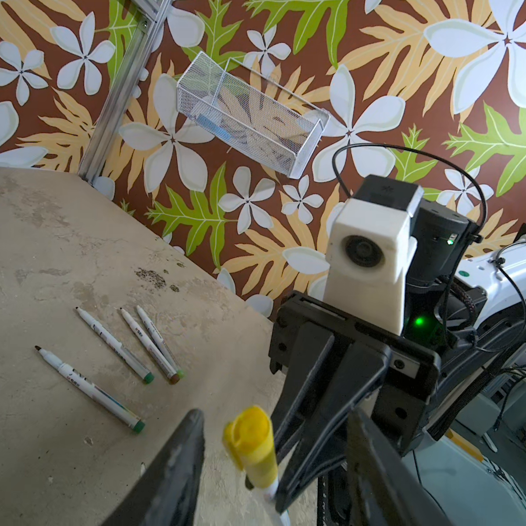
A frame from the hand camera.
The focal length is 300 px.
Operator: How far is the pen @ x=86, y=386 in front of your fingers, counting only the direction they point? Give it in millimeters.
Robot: Around 154 mm to go.
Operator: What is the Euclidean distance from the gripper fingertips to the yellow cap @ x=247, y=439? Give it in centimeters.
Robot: Looks like 1.3 cm.
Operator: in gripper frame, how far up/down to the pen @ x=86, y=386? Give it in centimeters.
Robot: Go 15.2 cm down.
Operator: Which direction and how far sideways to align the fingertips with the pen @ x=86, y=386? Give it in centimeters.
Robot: From here, 18.8 cm left.
